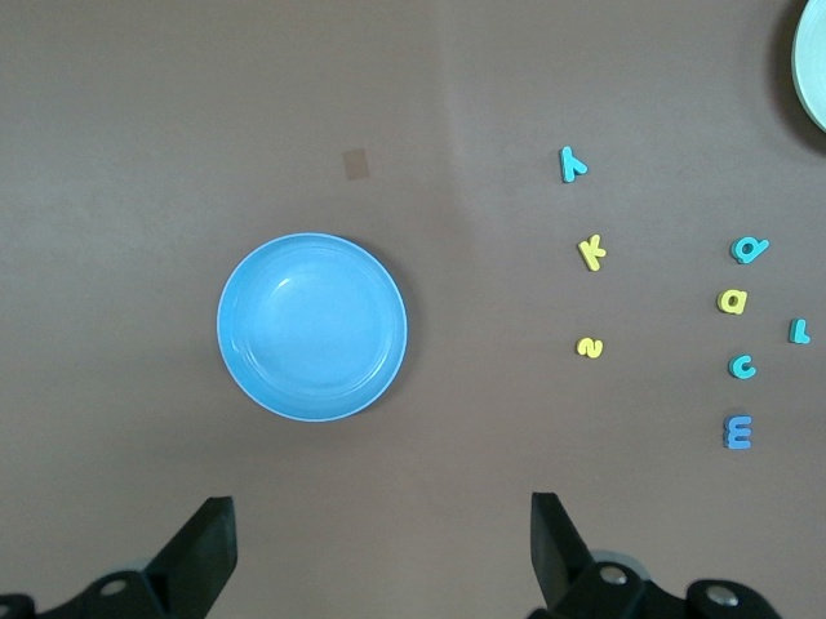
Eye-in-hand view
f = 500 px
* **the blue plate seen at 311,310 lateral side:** left
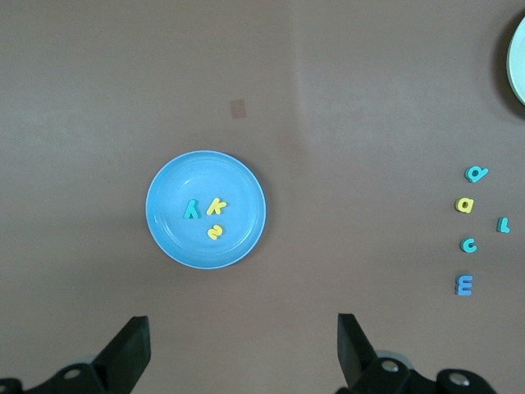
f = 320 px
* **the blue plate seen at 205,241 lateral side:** left
